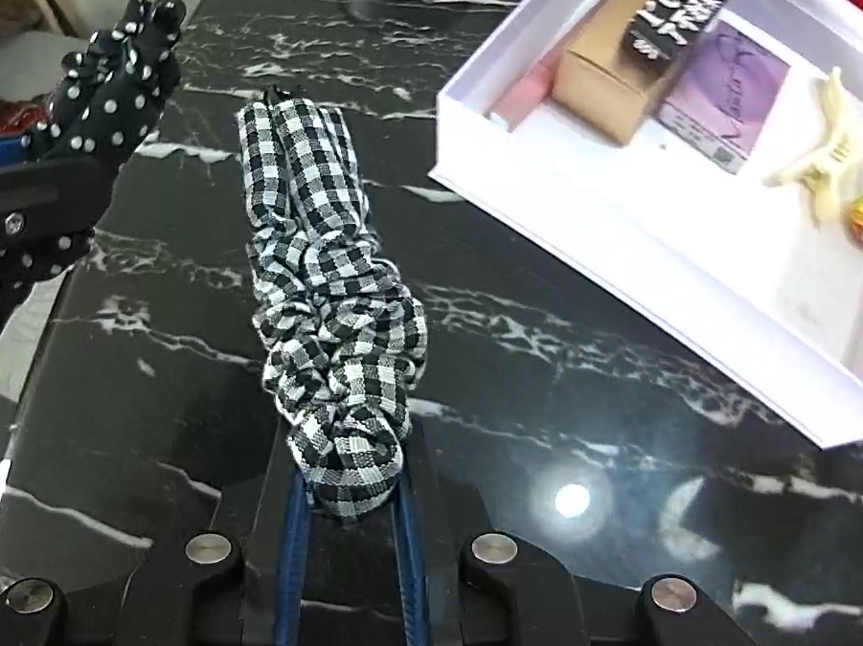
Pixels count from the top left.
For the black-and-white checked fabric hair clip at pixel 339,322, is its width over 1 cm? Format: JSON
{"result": true}

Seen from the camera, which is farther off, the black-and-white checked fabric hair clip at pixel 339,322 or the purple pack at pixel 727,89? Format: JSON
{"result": "purple pack"}

